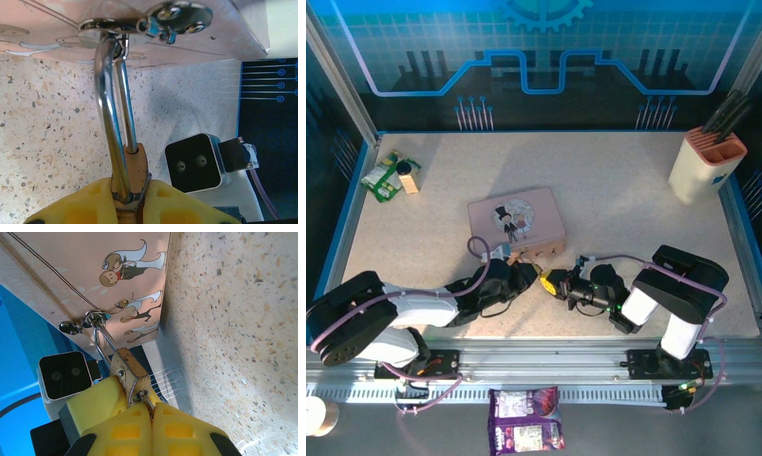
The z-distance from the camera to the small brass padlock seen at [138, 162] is 87 millimetres.
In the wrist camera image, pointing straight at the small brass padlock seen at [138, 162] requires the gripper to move up.
